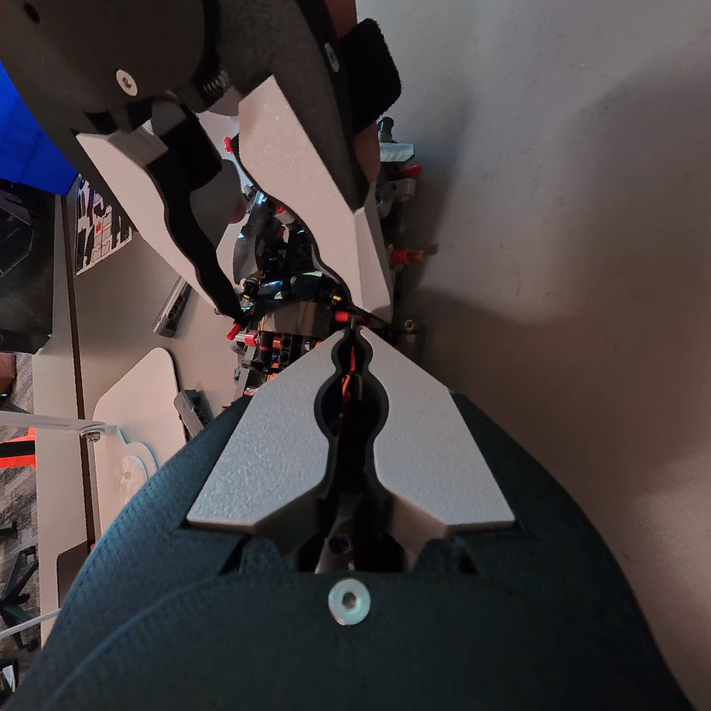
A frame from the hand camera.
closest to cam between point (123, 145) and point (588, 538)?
Of the two, point (123, 145) and point (588, 538), the one nearest the camera is point (588, 538).
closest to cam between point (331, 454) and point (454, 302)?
Of the two, point (331, 454) and point (454, 302), the one nearest the camera is point (331, 454).
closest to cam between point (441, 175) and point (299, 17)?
Of the two, point (441, 175) and point (299, 17), the one nearest the camera is point (299, 17).
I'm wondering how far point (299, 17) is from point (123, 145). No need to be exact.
From point (123, 145) to point (299, 17) it is 3 in.
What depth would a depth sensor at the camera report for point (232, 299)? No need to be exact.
The distance from the camera to point (232, 299) is 7 in.
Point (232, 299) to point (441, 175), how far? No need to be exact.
Measured in 3D, the distance from point (232, 299) to point (441, 175) is 5 in.
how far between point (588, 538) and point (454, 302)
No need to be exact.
From point (588, 538) to point (454, 302) it is 5 in.
